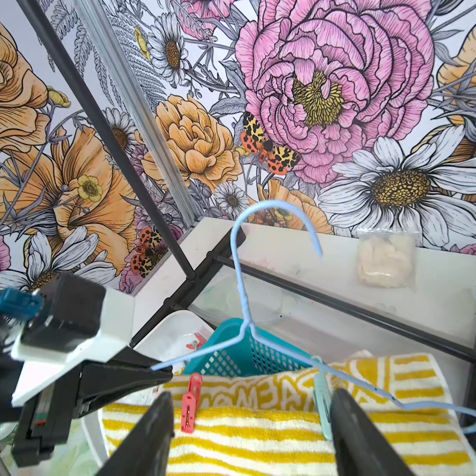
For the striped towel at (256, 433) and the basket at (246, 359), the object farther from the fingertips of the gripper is the basket.
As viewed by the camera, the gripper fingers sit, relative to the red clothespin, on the right.
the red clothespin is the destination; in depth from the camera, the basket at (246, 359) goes closer
